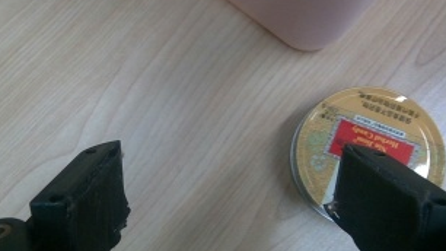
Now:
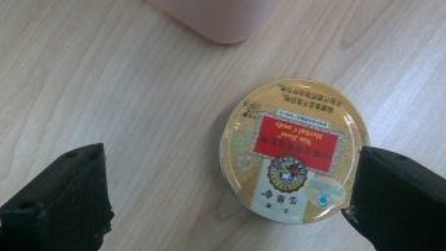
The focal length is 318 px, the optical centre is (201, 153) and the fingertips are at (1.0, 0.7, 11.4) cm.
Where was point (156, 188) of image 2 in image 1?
[219, 180]
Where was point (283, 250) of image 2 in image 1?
out of view
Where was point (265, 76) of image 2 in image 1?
[338, 85]
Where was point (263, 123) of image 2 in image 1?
[339, 126]
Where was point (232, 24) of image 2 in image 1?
[312, 33]
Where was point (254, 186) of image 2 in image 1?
[326, 185]
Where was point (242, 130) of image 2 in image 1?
[319, 130]
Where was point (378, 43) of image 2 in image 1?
out of view
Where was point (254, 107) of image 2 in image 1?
[332, 110]
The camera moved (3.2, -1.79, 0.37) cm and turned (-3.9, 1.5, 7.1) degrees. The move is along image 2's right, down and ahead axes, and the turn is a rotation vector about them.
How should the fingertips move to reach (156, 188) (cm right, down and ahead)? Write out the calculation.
Match in image 1: (219, 180)
Lens distortion: small
Without the rotation = (219, 180) rotated by (3.9, -1.5, -7.1) degrees = (212, 156)
Parallax in x = 212 - 156 = 56 px
Pixels from centre = 212 - 201 = 11 px
Depth = (focal length * move right - pixels from centre * move ahead) / parallax = (318 * 3.2 - 11 * 0.37) / 56 = (1017.6 - 4.07) / 56 = 1013.53 / 56 = 18.1 cm
Right of the camera = (x - centre x) * depth / focal length = (156 - 201) * 18.1 / 318 = -2.6 cm
Down from the camera = (y - centre y) * depth / focal length = (188 - 153) * 18.1 / 318 = 2.0 cm
Offset = (right, down, depth) - fingertips = (-2.6, 2.0, 18.1) - (1.0, 0.7, 11.4) = (-3.6, 1.3, 6.7) cm
Between the fingers? no
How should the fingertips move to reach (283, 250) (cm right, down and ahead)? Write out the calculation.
Match in image 1: out of view, so can't triangulate
Depth ≈ 17.1 cm
Right of the camera = (x - centre x) * depth / focal length = (283 - 201) * 17.1 / 318 = 4.4 cm
Down from the camera = (y - centre y) * depth / focal length = (250 - 153) * 17.1 / 318 = 5.2 cm
Offset = (right, down, depth) - fingertips = (4.4, 5.2, 17.1) - (1.0, 0.7, 11.4) = (3.4, 4.5, 5.7) cm
Between the fingers? no
